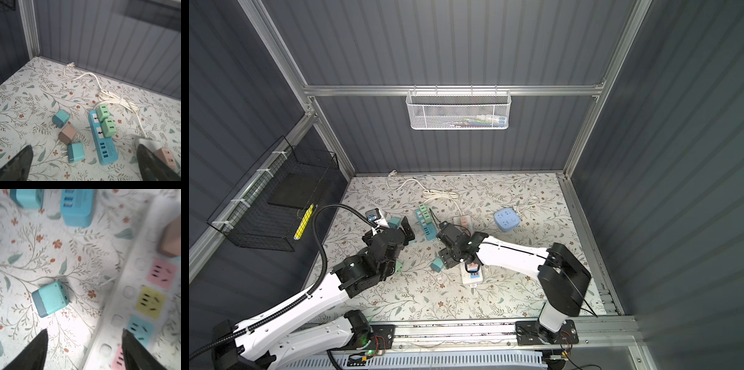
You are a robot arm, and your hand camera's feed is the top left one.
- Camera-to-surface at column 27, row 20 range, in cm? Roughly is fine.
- I'd say 50 centimeters.
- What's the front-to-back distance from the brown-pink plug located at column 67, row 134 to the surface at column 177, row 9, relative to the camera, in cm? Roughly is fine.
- Roughly 9 centimeters.
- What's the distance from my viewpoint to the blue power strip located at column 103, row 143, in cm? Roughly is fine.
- Estimated at 32 centimeters.
